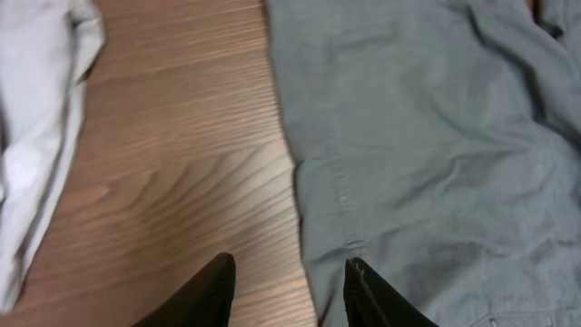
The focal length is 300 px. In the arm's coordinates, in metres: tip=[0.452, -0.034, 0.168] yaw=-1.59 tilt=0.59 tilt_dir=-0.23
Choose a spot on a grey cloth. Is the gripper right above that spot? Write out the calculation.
Grey cloth: at (428, 85)
Going straight down, the gripper lands at: (262, 224)
Offset right in the picture ≈ 0.169 m
Offset up in the picture ≈ 0.142 m
Picture right, in the arm's axes = (cos(yaw), sin(yaw)) = (cos(-1.59), sin(-1.59)) = (-0.019, -1.000)
Picture up, in the arm's axes = (-sin(yaw), cos(yaw)) = (1.000, -0.019)
Move = offset right × picture right + offset up × picture up = 0.169 × (-0.019, -1.000) + 0.142 × (1.000, -0.019) = (0.139, -0.172) m
Goal = tip + move = (0.452, -0.034) + (0.139, -0.172) = (0.591, -0.206) m
Length of the move = √(0.139² + (-0.172)²) = 0.221 m
Lined up (within 0.02 m)? 0.221 ≥ 0.02, so no
